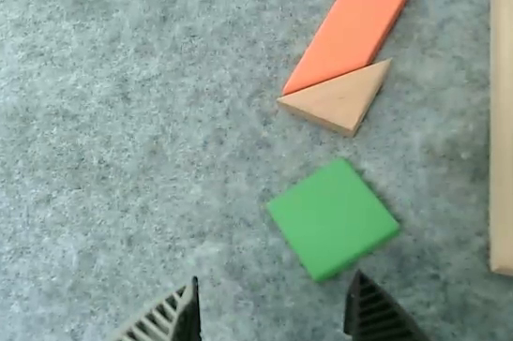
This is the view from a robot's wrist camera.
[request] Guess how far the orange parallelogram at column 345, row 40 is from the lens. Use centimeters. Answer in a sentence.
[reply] The scene depth at the orange parallelogram at column 345, row 40 is 16.3 cm.
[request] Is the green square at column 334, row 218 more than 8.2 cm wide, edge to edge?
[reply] No.
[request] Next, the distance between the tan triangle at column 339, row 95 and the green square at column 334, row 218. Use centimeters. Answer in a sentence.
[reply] The straight-line distance between the tan triangle at column 339, row 95 and the green square at column 334, row 218 is 4.9 cm.
